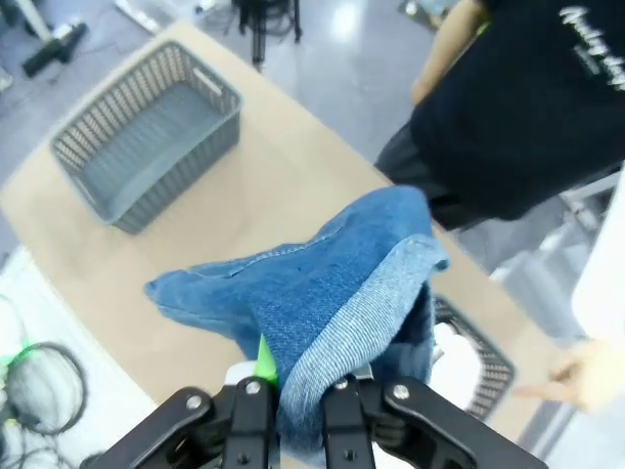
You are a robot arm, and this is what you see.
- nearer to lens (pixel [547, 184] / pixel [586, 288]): pixel [547, 184]
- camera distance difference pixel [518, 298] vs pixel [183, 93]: 863 millimetres
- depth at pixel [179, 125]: 681 millimetres
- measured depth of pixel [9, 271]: 707 millimetres
